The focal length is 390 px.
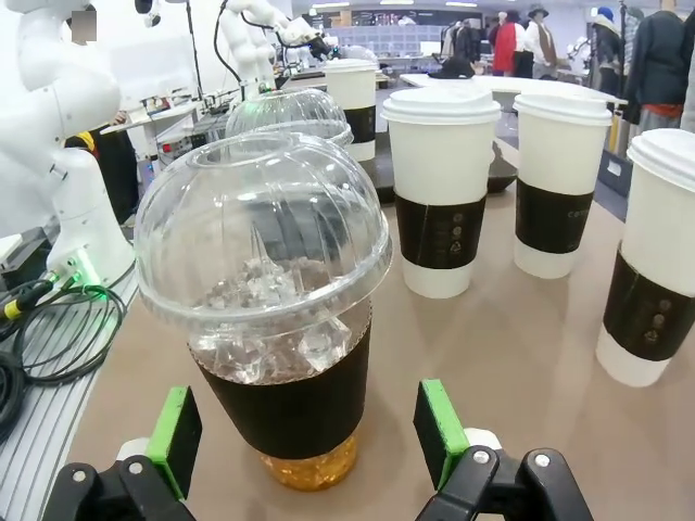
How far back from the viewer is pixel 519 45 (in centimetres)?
441.8

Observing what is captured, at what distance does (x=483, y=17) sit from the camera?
17.975 feet

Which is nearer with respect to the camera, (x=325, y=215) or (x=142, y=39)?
(x=325, y=215)

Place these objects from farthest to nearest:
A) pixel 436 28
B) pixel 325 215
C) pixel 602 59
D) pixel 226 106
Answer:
pixel 436 28
pixel 602 59
pixel 226 106
pixel 325 215

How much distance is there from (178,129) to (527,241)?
101.13 inches

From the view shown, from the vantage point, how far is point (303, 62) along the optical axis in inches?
132.18

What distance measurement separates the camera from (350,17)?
5.537m

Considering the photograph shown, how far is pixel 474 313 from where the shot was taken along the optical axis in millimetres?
315

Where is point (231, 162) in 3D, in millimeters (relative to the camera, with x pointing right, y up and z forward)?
(-35, 32, 111)

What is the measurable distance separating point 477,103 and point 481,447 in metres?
0.222

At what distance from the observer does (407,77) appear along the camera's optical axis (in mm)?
1927

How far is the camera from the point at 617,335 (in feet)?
0.733

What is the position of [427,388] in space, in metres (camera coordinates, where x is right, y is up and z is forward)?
(0.028, -0.042, 0.134)

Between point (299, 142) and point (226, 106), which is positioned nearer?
point (299, 142)

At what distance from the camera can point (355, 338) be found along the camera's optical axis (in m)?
0.137

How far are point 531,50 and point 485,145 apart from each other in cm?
535.8

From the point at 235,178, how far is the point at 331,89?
534mm

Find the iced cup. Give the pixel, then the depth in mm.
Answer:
(273,272), 103 mm
